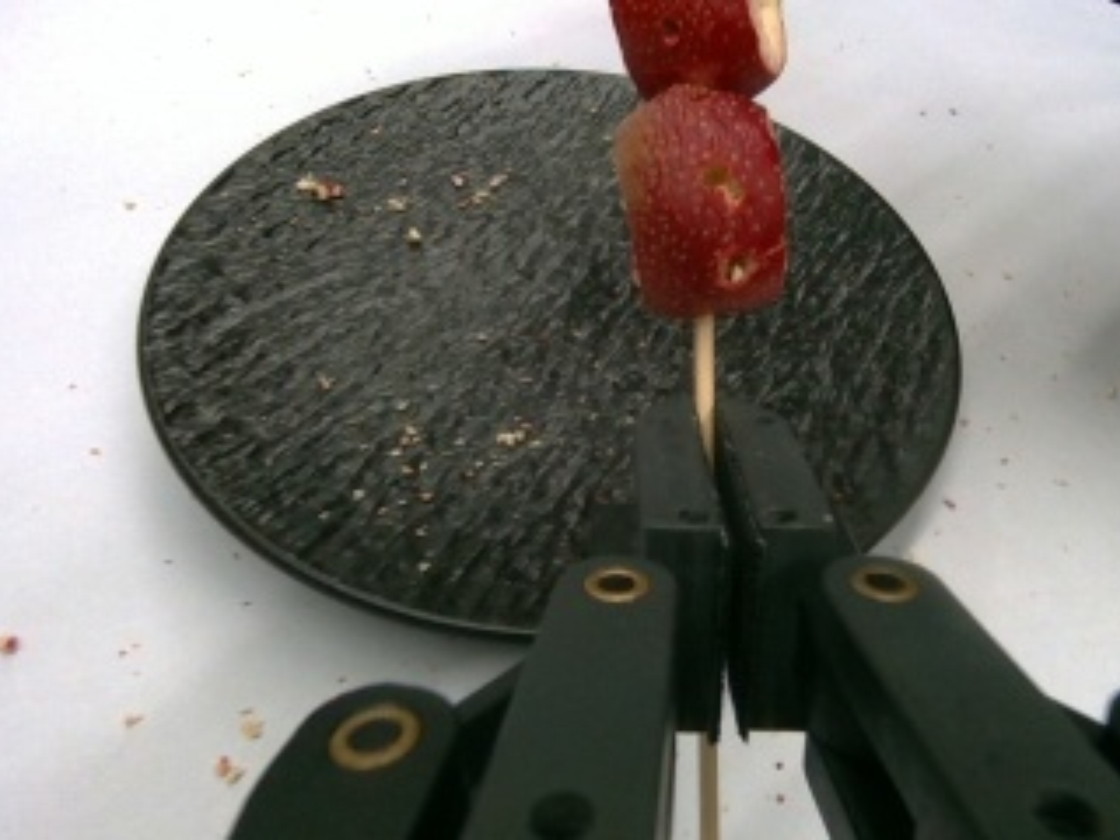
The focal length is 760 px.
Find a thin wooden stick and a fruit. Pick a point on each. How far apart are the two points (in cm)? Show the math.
Thin wooden stick: at (708, 421), depth ~ 10.3 cm
Fruit: at (698, 159), depth ~ 8.9 cm
Offset across the image ~ 3.1 cm
Depth offset = 10.3 - 8.9 = 1.4 cm
Straight-line distance = sqrt(offset across the image**2 + depth offset**2) = sqrt(3.1**2 + 1.4**2) = 3.4 cm
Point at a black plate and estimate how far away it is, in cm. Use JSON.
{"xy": [397, 386], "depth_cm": 18.8}
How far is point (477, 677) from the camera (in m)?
0.156
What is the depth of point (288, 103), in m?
0.279
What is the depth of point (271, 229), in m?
0.209
